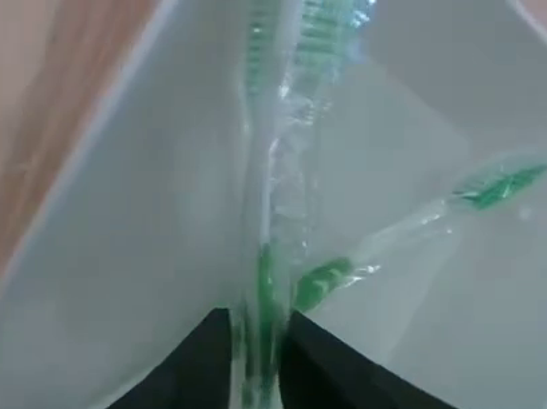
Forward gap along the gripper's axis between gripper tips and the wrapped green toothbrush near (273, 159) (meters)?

0.049 m

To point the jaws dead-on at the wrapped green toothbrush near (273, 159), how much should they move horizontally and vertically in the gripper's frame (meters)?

right by 0.008 m, up by 0.033 m

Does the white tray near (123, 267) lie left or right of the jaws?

left

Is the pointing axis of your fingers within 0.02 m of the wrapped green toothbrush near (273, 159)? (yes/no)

no

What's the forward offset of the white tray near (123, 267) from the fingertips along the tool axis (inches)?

1.3 in

